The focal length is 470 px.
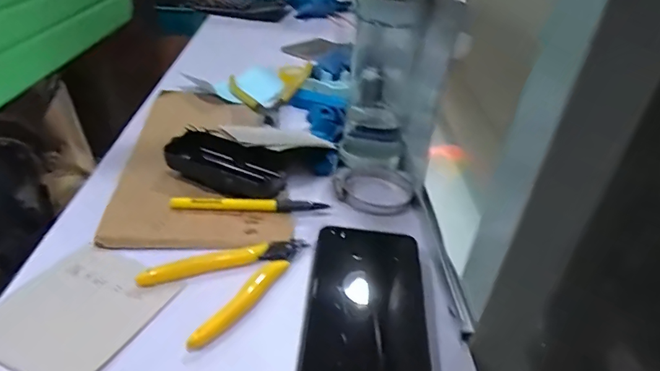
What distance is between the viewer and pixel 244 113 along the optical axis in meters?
0.578

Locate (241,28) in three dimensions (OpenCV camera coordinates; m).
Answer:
(-0.157, -0.278, 0.828)

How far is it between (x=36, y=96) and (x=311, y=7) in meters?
1.198

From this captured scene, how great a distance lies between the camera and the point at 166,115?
51.3cm

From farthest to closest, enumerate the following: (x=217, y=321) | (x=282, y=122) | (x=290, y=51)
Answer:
(x=290, y=51) → (x=282, y=122) → (x=217, y=321)

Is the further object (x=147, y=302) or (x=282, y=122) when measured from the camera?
(x=282, y=122)

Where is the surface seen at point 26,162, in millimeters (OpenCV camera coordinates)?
(-1007, -75, 1553)

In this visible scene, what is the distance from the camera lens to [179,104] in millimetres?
539

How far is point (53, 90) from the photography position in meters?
1.718

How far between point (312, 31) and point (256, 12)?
0.116m

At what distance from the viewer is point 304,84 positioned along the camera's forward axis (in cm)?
60.4

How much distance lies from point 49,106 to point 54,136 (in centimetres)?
11.5

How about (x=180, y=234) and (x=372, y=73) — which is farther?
(x=372, y=73)

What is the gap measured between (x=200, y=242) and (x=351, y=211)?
0.429ft

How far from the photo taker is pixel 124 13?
69.50 inches

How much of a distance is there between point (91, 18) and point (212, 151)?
4.416 feet

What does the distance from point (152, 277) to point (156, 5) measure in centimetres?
243.8

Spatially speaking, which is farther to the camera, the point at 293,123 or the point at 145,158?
the point at 293,123

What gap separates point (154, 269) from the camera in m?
0.328

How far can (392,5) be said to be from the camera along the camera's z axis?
1.311ft

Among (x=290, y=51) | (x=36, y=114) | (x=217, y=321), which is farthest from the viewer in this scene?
(x=36, y=114)

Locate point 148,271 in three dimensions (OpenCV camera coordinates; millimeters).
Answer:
(-126, 60, 326)

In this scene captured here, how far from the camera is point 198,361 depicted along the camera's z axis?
28.1 cm
